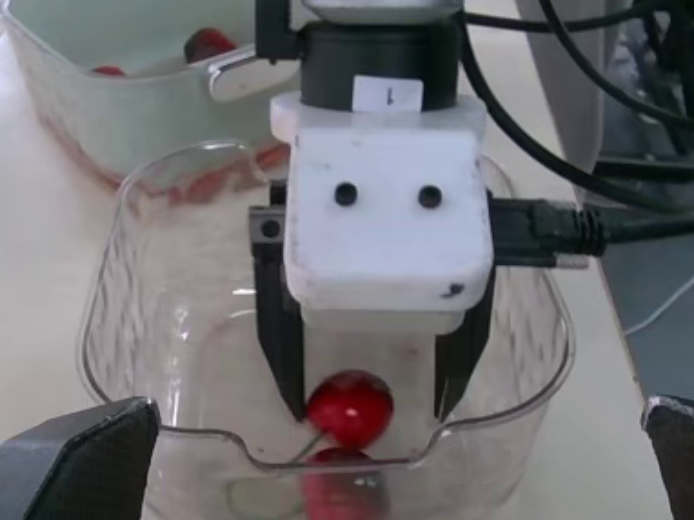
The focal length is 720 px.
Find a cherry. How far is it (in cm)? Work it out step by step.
Pixel: (349, 404)
Endpoints: (321, 384), (384, 431)
Apparent size = √((384 − 321)² + (431 − 384)²) = 79 px
Physical size ≈ 2.8 cm
Depth = focal length × physical size ÷ apparent size = 720 × 2.8 ÷ 79 = 25.5 cm
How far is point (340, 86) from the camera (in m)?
0.198
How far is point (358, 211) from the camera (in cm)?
15.9
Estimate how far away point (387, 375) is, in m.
0.295
